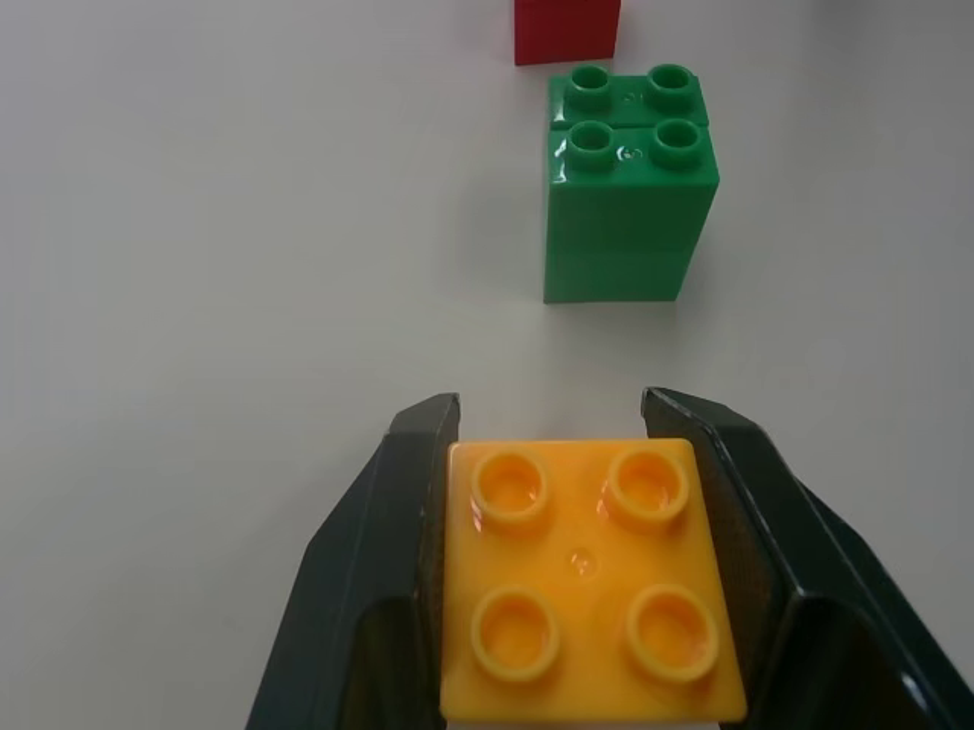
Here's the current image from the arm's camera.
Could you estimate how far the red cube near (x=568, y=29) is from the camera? 0.172 m
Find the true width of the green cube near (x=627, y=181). 0.030 m
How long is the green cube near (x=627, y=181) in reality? 0.046 m
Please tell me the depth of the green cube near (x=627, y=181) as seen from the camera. 0.105 m
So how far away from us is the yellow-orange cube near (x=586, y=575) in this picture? 0.070 m
